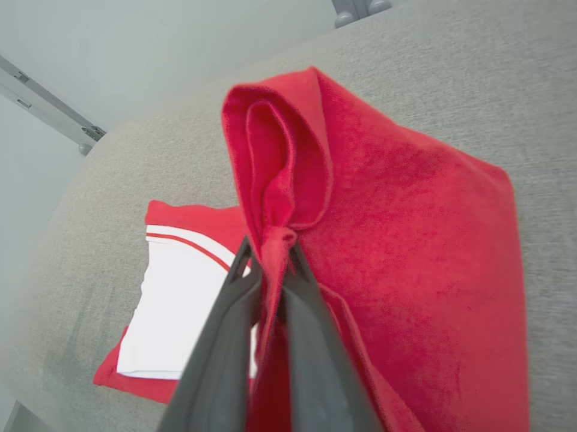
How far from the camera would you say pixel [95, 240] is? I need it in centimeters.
About 35.9 centimeters from the camera.
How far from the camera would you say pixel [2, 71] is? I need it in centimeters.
About 78.1 centimeters from the camera.
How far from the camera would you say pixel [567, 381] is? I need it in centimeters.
About 13.5 centimeters from the camera.
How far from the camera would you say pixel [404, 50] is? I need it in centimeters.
About 27.1 centimeters from the camera.
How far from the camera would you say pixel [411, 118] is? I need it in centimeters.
About 22.8 centimeters from the camera.
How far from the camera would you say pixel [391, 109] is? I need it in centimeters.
About 24.1 centimeters from the camera.
